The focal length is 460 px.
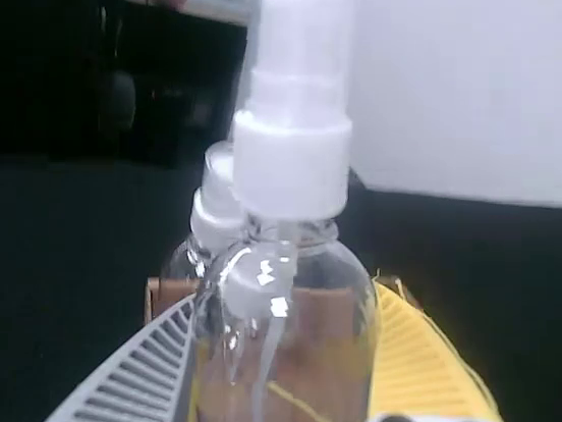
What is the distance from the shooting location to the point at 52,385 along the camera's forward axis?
23.3cm

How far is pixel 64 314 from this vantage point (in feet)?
0.897

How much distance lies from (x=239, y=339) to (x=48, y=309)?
0.222 meters

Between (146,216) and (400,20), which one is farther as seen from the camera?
(400,20)

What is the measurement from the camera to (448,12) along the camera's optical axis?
1.007m

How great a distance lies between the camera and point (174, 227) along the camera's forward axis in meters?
0.372

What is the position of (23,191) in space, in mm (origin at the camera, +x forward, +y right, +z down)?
(362, -200, -15)

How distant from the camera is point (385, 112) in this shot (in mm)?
1203

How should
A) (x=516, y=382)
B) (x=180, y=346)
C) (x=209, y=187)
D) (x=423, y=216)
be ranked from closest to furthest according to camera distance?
(x=180, y=346) → (x=209, y=187) → (x=516, y=382) → (x=423, y=216)

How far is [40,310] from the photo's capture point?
27.1 centimetres

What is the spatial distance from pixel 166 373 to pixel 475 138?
3.075 feet

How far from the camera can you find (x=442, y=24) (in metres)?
1.022

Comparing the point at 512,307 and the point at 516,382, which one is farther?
the point at 512,307

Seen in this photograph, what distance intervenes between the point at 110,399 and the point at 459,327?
333 millimetres

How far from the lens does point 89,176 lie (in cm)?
40.1

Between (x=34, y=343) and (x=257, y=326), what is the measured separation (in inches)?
8.24

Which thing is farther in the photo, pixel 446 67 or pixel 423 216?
pixel 446 67

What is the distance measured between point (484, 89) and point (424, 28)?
26.3cm

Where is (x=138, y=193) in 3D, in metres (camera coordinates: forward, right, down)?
(0.399, -0.122, -0.015)

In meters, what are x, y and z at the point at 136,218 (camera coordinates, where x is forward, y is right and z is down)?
(0.370, -0.115, 0.006)

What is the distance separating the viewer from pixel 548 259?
0.494 m

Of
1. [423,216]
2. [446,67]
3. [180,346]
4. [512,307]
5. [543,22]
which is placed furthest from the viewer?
[446,67]

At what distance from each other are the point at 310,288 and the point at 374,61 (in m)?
1.268
